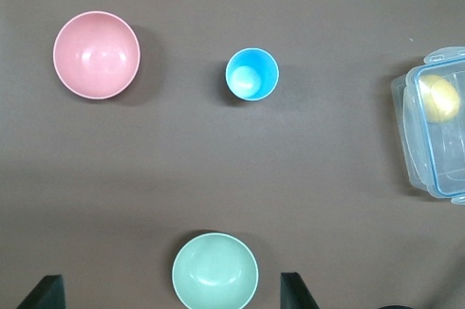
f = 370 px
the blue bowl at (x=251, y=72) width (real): 8.0 centimetres
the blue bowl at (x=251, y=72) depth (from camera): 58.2 centimetres
